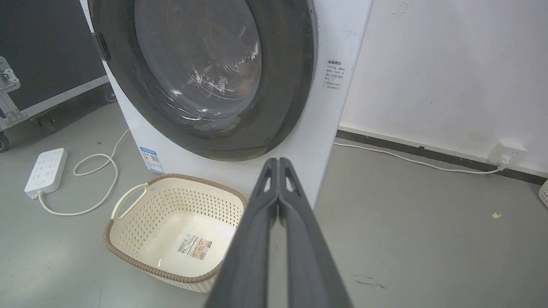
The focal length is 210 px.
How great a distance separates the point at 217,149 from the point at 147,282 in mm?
383

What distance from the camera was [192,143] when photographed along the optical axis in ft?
1.709

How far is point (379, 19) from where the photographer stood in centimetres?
70.6

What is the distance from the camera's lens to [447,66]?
714 mm

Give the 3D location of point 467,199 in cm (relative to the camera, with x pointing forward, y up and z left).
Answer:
(75.6, -17.9, -73.5)

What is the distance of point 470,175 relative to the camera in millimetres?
854

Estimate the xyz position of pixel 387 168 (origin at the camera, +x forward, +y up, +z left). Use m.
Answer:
(0.877, -0.070, -0.486)

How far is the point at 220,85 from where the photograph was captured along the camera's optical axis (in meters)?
0.487

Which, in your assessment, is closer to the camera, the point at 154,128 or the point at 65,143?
the point at 154,128

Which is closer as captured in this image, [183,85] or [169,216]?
[183,85]

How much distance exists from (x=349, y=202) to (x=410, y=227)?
0.199 m

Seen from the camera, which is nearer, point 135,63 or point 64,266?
point 135,63

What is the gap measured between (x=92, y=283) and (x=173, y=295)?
0.714ft

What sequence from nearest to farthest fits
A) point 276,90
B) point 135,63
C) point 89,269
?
point 276,90
point 135,63
point 89,269

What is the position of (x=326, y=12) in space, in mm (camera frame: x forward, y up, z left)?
(304, 207, -81)

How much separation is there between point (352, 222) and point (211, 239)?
0.444m

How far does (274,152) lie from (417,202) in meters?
0.603

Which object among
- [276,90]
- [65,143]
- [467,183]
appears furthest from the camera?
[65,143]

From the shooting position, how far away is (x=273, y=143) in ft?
1.385

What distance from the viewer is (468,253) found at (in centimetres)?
59.7

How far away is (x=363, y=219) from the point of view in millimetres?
685

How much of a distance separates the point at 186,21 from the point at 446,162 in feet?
3.608

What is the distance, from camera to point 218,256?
22.30 inches
